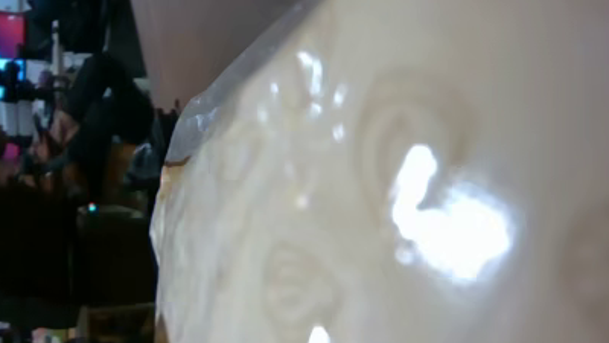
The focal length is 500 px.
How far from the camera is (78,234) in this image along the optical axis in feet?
1.13

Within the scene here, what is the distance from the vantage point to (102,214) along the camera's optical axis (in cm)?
36.6

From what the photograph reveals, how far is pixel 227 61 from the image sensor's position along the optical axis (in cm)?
35.1

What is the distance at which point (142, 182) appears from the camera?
1.420 feet

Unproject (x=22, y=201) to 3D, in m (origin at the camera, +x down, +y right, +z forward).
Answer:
(0.021, -0.194, 0.328)

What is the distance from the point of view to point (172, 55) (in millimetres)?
489

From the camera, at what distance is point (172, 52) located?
0.49 meters

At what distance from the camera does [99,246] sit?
0.35 m

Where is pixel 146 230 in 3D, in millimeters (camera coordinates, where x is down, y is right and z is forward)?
(45, -119, 366)

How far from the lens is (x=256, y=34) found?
305mm

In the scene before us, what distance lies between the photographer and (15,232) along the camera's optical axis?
1.026 feet
